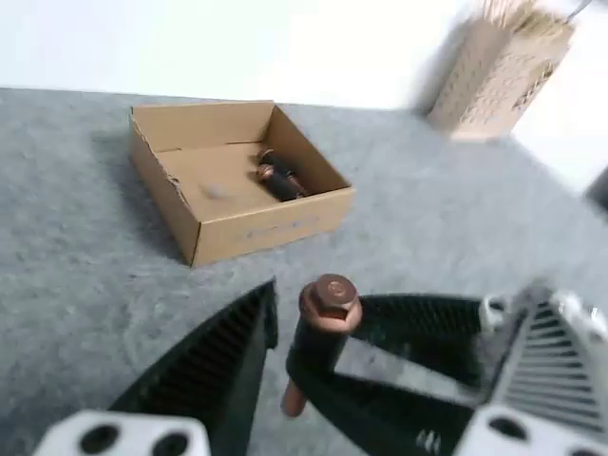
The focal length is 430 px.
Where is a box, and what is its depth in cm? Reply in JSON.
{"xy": [270, 231], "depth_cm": 35.2}
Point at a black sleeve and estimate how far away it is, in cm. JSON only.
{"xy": [313, 353], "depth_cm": 12.4}
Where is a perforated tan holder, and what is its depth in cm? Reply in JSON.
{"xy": [500, 76], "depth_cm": 59.7}
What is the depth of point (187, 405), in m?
0.084
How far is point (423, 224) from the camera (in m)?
0.470
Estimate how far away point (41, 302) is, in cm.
27.6
